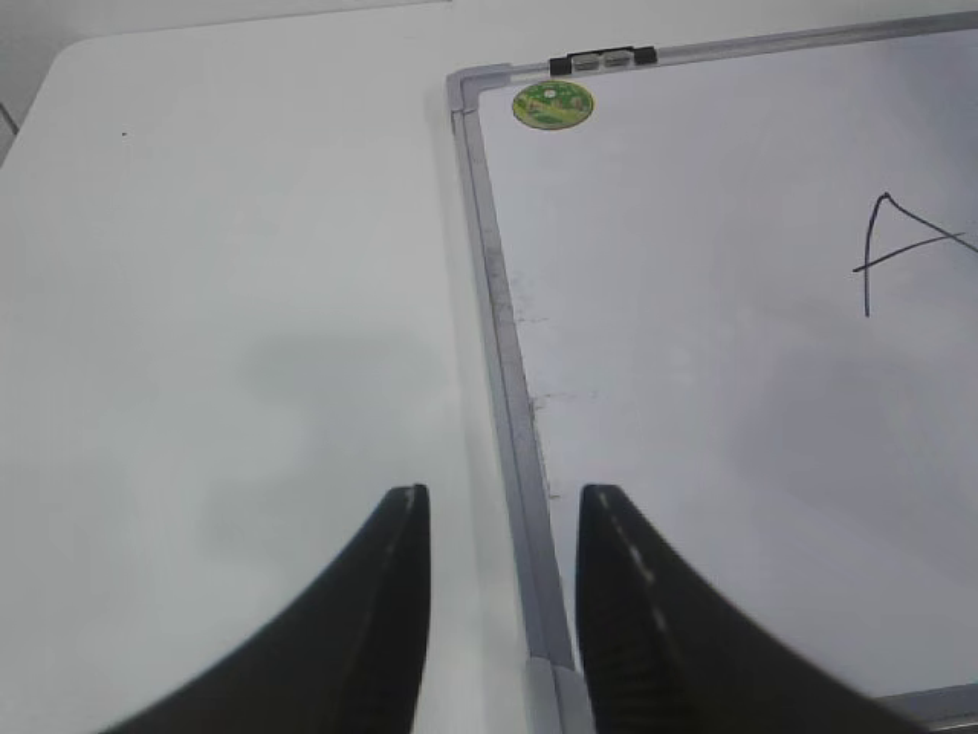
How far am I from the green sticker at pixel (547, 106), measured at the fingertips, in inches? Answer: 17.3 inches
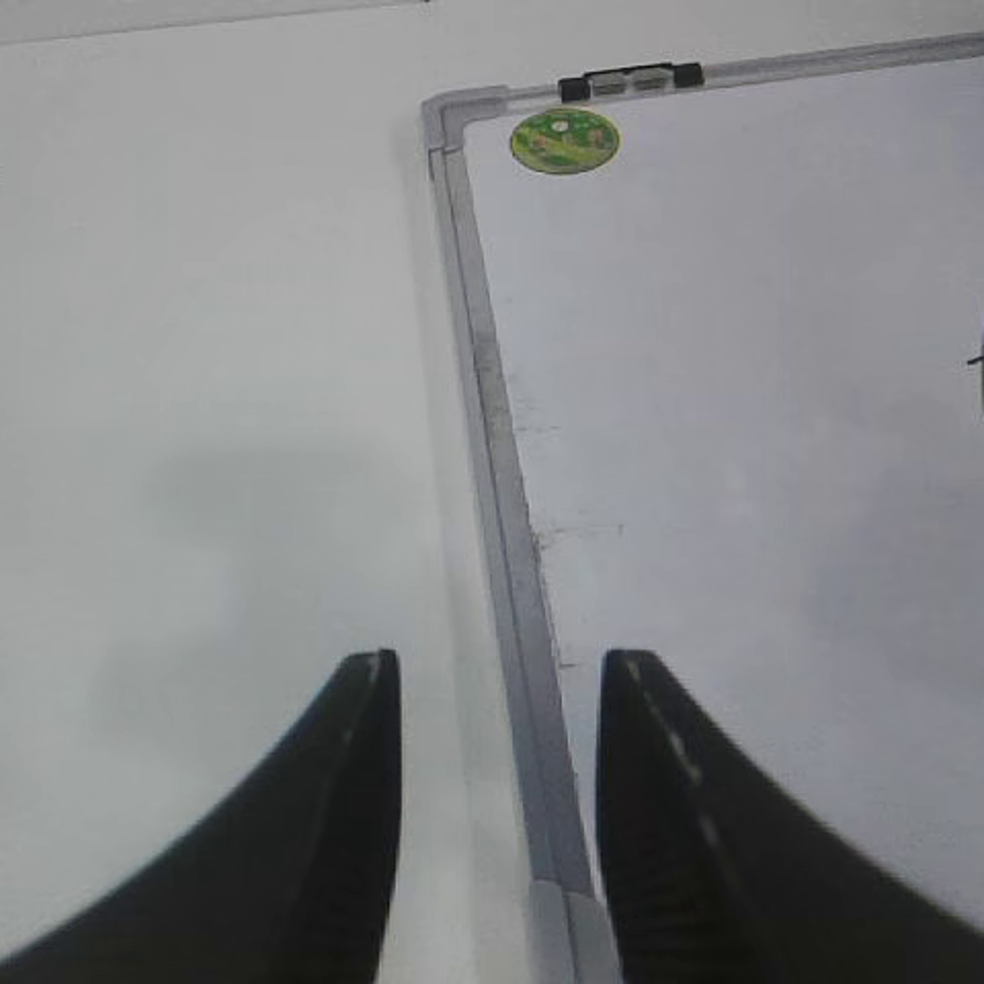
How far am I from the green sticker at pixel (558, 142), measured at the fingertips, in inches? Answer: 17.4 inches
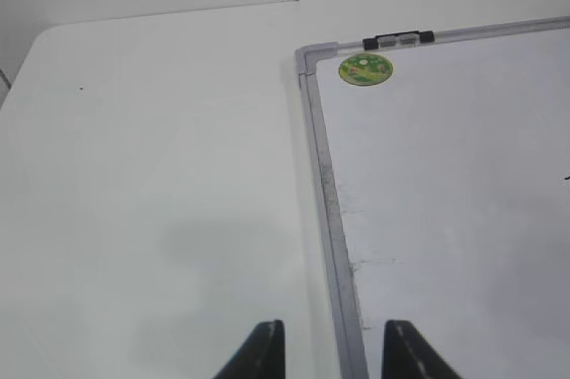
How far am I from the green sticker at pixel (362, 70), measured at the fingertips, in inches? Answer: 17.3 inches
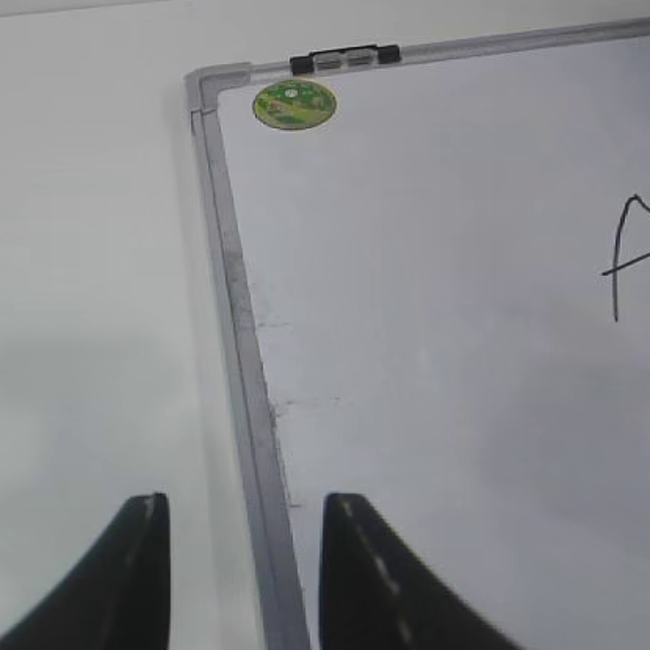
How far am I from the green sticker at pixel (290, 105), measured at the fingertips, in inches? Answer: 17.3 inches
